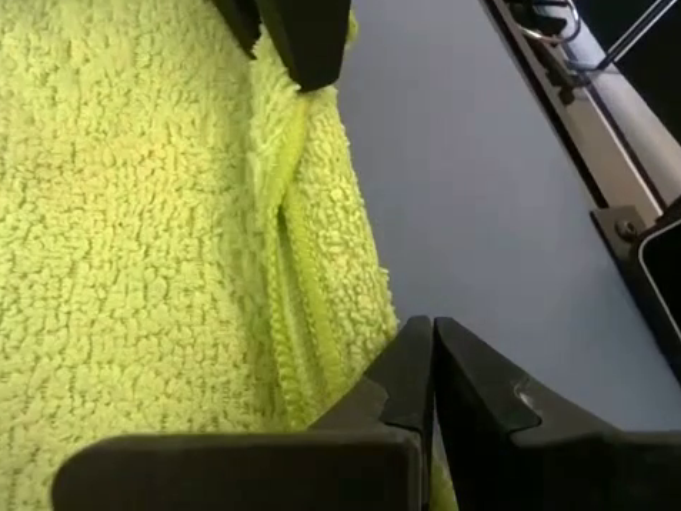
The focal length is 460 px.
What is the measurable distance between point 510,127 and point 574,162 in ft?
0.101

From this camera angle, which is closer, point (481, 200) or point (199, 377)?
point (199, 377)

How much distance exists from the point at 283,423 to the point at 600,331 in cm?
10.1

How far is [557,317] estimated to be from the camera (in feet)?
0.431

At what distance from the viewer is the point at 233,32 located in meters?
0.140

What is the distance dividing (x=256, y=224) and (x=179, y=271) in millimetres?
20

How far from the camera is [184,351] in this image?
96mm

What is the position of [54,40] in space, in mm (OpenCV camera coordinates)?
(-68, -51, 117)

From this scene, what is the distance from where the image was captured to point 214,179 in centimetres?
11.5

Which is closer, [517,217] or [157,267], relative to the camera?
[157,267]

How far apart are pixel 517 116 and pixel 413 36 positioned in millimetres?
50

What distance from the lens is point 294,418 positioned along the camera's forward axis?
0.093 meters

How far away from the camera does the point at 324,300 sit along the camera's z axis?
0.103 meters

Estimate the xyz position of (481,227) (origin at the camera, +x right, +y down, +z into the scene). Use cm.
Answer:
(4.3, -0.9, 13.8)

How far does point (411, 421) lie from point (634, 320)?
12.1cm

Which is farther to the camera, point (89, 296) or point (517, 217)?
point (517, 217)

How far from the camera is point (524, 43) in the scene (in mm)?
197

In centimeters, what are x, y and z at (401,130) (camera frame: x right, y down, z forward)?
(2.0, -3.9, 14.5)

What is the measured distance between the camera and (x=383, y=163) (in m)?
0.136

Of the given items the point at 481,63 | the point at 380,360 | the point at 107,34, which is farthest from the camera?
the point at 481,63

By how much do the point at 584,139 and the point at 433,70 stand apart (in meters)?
0.069

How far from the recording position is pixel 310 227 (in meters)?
0.112

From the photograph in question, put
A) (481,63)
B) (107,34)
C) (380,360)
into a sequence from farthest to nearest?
(481,63) → (107,34) → (380,360)
